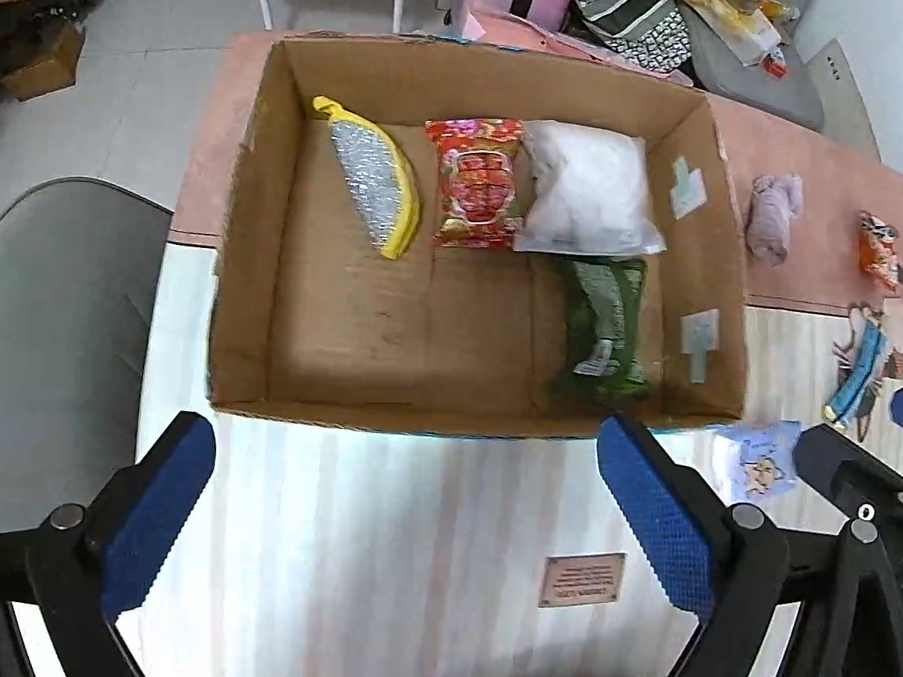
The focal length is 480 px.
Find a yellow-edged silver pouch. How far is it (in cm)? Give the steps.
Location: (377, 175)
Opposite edges: (346, 182), (404, 156)
Size in the image = √((404 − 346)² + (182 − 156)²) = 64 px
Physical size ≈ 4.8 cm
Depth = focal length × physical size / size in the image = 480 × 4.8 / 64 = 36.0 cm
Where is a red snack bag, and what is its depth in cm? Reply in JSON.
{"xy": [474, 183], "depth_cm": 35.5}
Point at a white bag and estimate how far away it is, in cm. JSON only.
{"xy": [588, 191], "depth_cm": 32.8}
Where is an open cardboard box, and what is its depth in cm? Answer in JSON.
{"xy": [245, 246], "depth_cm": 29.4}
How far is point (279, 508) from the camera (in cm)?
33.2
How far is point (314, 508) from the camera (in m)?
0.33
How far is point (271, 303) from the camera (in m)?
0.35
